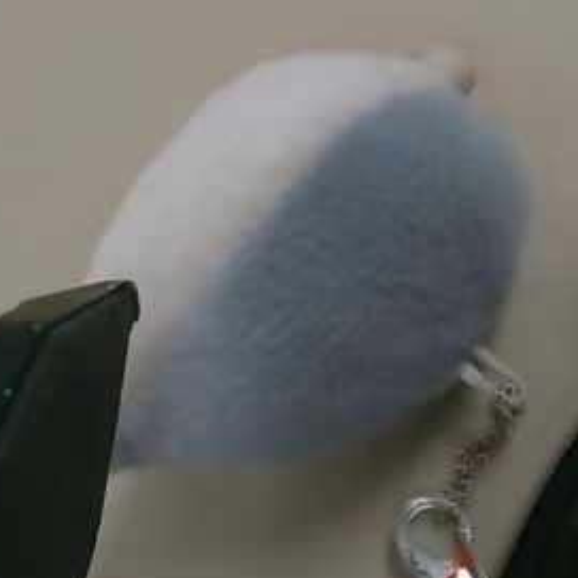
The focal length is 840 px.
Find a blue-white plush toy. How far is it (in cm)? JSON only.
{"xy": [315, 245], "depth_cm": 12.3}
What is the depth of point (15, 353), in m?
0.073
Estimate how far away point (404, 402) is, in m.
0.140
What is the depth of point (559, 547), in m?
0.127
